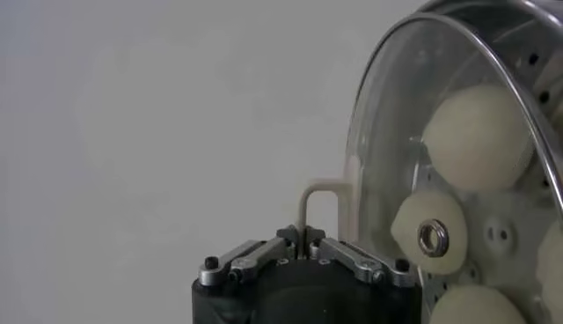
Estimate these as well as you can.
Question: Depth reading at the cream lid handle located at 319,204?
A) 0.161 meters
B) 0.291 meters
C) 0.528 meters
Answer: C

Question: Of the surface at 188,62 and the surface at 454,109, which one is farther from the camera?
A) the surface at 454,109
B) the surface at 188,62
Answer: B

Question: What depth would a depth sensor at the camera report for the surface at 301,174?
A) 1.170 meters
B) 0.785 meters
C) 0.527 meters
Answer: C

